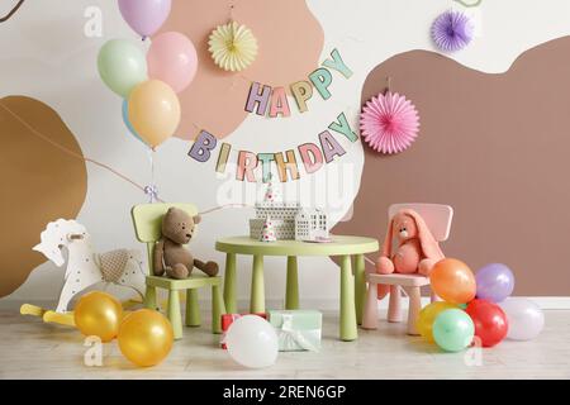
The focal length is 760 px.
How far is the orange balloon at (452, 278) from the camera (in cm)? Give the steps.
Endpoints: (429, 280), (475, 281)
Actual span ≈ 20.0 cm
Span in pixels = sqrt((475 - 429)^2 + (281 - 280)^2) = 46 px
Distance from the camera = focal length * actual span / span in pixels = 760 * 20.0 / 46 = 330.4 cm
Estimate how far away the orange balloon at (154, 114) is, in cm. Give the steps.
Endpoints: (154, 79), (154, 149)
Actual span ≈ 32.7 cm
Span in pixels = 149 - 79 = 70 px
Distance from the camera = focal length * actual span / span in pixels = 760 * 32.7 / 70 = 355.0 cm
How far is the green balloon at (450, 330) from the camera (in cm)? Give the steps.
Endpoints: (453, 308), (453, 352)
Actual span ≈ 18.2 cm
Span in pixels = 352 - 308 = 44 px
Distance from the camera = focal length * actual span / span in pixels = 760 * 18.2 / 44 = 314.4 cm
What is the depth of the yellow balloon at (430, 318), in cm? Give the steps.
Endpoints: (453, 303), (425, 340)
Actual span ≈ 20.2 cm
Span in pixels = sqrt((453 - 425)^2 + (340 - 303)^2) = 46 px
Distance from the camera = focal length * actual span / span in pixels = 760 * 20.2 / 46 = 333.7 cm
